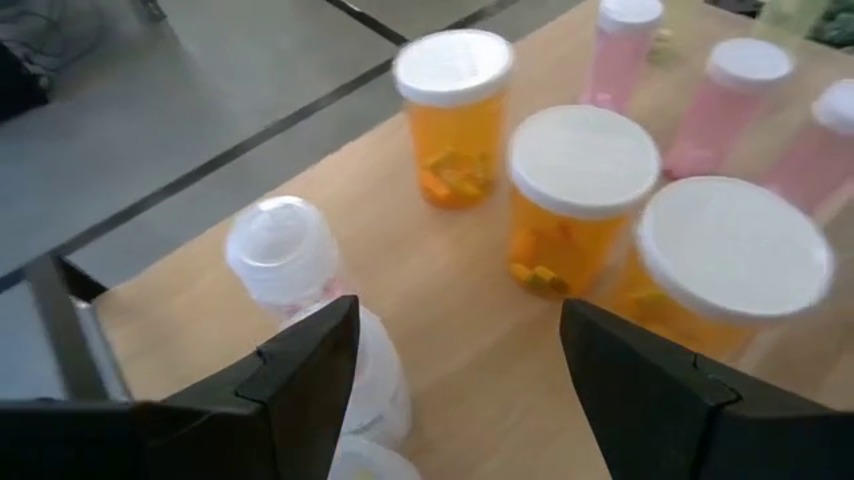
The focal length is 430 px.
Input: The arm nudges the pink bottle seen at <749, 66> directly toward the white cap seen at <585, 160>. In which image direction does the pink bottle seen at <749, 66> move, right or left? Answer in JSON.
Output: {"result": "left"}
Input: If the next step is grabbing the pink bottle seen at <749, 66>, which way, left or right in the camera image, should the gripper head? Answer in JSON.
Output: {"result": "right"}
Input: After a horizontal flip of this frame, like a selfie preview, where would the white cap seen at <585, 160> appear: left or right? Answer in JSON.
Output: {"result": "left"}
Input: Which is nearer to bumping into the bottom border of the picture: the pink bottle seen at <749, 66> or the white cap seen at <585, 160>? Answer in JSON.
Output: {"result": "the white cap"}
